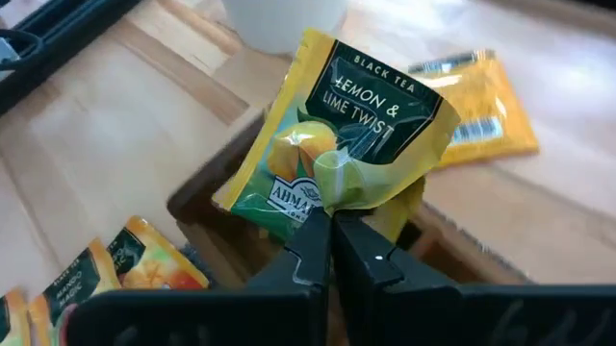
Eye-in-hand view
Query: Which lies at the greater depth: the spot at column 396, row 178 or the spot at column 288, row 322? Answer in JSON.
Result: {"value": "spot at column 396, row 178"}
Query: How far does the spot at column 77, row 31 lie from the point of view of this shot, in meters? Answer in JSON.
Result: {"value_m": 0.298}
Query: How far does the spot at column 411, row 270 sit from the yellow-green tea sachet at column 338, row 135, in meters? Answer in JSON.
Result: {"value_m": 0.054}
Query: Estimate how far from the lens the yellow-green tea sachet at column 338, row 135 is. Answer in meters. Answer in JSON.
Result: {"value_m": 0.106}
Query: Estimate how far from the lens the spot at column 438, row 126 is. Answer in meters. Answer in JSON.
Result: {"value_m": 0.103}
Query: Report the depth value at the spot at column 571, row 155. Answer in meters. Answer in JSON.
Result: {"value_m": 0.164}
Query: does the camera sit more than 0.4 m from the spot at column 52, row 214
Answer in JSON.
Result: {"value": false}
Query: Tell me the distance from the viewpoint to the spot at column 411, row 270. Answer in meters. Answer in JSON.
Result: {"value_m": 0.065}
